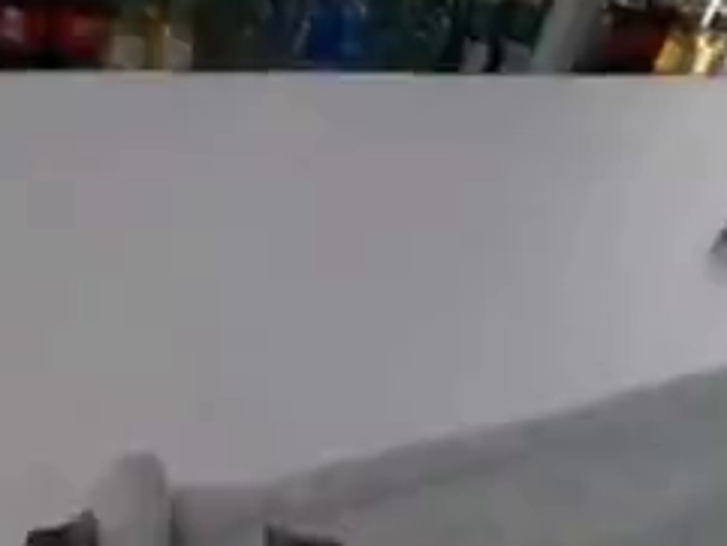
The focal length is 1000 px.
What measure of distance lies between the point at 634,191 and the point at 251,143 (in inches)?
6.99

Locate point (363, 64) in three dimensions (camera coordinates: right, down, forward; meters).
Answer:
(-0.007, -0.291, 1.445)

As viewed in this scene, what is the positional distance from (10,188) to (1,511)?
0.150 metres

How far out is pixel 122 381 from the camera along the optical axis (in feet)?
0.901

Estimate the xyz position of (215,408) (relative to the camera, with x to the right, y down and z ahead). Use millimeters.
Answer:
(-42, 38, 279)

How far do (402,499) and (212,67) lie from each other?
1.130 metres

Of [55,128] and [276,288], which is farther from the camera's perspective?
[55,128]

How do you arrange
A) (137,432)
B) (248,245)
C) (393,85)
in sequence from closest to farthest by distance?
1. (137,432)
2. (248,245)
3. (393,85)

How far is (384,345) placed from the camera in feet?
1.081

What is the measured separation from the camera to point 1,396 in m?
0.255

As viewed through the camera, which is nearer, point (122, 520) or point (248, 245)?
point (122, 520)

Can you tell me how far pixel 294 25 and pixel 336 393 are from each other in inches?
39.25

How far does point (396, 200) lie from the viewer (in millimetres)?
413

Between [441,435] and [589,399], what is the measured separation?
0.061 m

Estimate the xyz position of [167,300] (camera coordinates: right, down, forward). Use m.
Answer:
(-0.063, 0.009, 0.314)

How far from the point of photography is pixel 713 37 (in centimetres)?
184.0

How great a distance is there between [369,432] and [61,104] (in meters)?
0.204

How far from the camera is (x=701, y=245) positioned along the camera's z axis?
0.456 metres

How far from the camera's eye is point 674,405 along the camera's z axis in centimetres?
34.8

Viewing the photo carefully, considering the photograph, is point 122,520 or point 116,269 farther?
point 116,269

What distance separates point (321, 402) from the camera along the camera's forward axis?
0.968 ft

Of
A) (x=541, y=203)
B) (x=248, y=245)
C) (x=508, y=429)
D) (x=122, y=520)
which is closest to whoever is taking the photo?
(x=122, y=520)

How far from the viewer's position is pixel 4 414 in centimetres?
25.0
